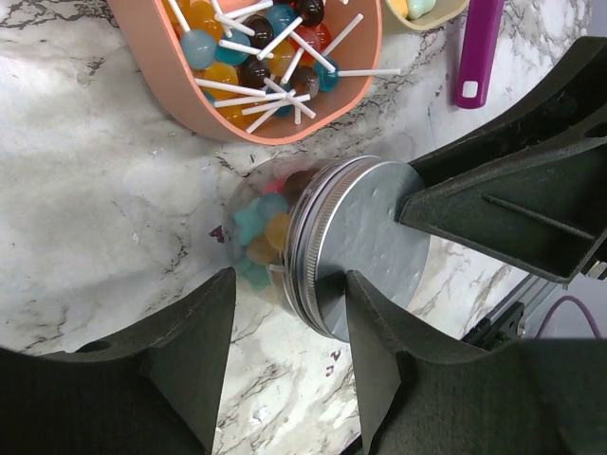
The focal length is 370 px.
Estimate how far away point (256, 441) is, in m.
0.23
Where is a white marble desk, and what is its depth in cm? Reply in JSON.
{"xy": [114, 209], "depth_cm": 15.0}
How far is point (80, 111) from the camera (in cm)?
13.5
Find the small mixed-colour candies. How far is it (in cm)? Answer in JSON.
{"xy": [265, 228], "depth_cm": 16.1}
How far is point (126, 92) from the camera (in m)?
0.14
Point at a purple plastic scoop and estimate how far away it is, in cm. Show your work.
Position in the image: (479, 46)
Edge pixels: (462, 50), (493, 56)
Size in pixels = √((493 − 462)² + (56 − 50)²) = 32 px
Physical size ≈ 2.3 cm
Distance = focal length × physical size / size in pixels = 370 × 2.3 / 32 = 26.6 cm
